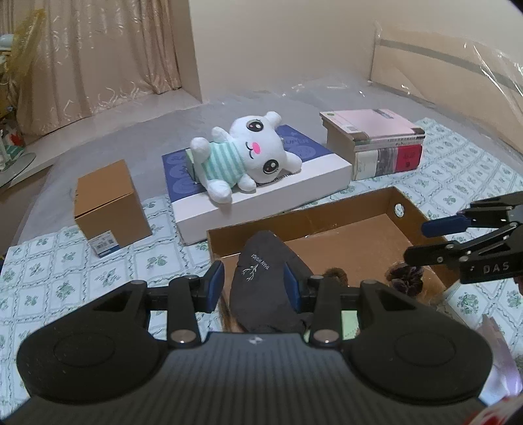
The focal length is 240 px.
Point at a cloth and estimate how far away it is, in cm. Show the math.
Pixel: (224, 164)
Edges: (220, 179), (232, 142)
Span in the image = √((232 − 220)² + (179 − 142)²) = 39 px
True span ≈ 6.4 cm
Depth = focal length × true span ÷ span in the image = 240 × 6.4 ÷ 39 = 39.4 cm
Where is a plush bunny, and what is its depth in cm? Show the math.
Pixel: (247, 155)
Edges: (197, 176), (280, 138)
Span in the image = √((280 − 197)² + (176 − 138)²) = 91 px
True span ≈ 15.6 cm
Depth = focal length × true span ÷ span in the image = 240 × 15.6 ÷ 91 = 41.1 cm
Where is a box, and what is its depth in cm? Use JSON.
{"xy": [109, 216], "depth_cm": 36.9}
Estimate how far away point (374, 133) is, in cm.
48.5
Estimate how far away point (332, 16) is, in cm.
108.4
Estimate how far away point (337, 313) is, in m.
0.07
